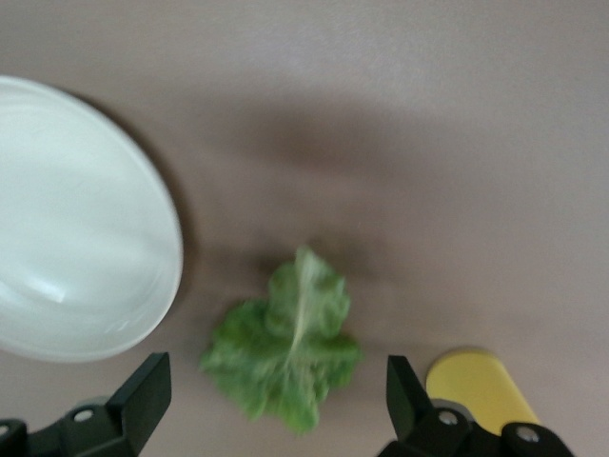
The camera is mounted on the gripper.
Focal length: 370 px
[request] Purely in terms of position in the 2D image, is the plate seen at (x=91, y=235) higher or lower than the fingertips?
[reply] higher
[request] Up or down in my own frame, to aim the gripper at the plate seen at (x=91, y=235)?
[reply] up
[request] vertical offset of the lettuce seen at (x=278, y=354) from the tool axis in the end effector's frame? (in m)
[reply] down by 0.046 m
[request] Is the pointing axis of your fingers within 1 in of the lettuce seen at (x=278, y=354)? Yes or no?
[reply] no
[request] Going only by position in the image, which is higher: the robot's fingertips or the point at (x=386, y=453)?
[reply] the robot's fingertips
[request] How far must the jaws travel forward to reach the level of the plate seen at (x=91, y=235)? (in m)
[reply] about 0.107 m
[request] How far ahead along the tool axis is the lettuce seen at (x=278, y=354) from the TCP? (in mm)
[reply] about 108 mm
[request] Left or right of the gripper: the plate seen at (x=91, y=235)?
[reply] left
